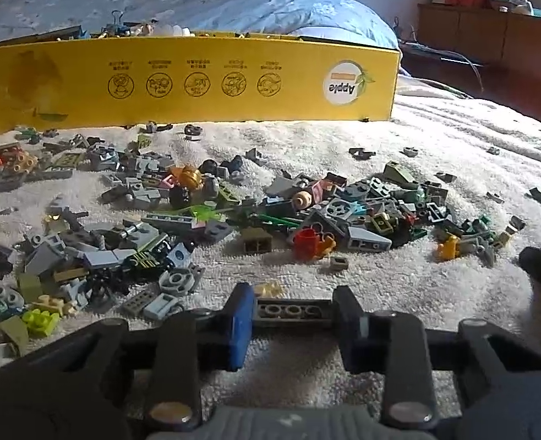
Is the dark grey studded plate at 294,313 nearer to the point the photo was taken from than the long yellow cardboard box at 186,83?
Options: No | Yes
Yes
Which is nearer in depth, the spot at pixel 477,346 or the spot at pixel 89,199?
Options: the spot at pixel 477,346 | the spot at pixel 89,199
the spot at pixel 477,346
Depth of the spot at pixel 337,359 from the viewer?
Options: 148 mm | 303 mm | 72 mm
148 mm
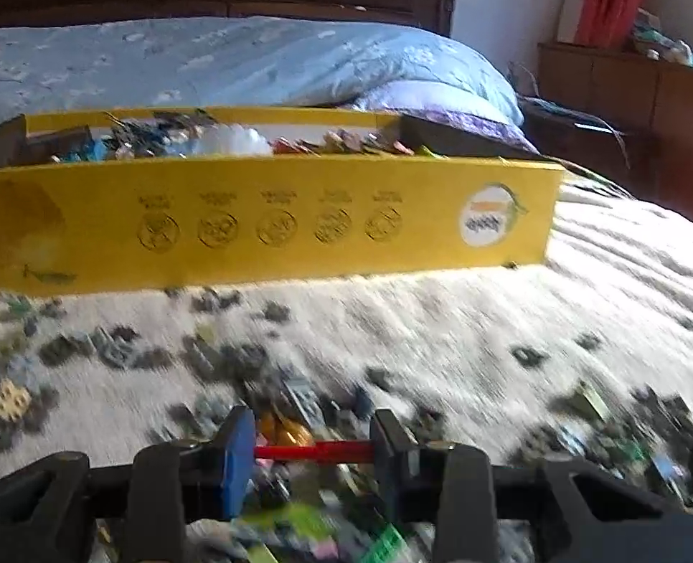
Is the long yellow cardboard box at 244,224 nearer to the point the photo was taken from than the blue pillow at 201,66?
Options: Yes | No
Yes
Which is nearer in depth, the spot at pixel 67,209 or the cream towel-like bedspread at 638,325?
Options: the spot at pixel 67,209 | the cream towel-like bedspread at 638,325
the spot at pixel 67,209
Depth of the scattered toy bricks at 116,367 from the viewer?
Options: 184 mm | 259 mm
259 mm
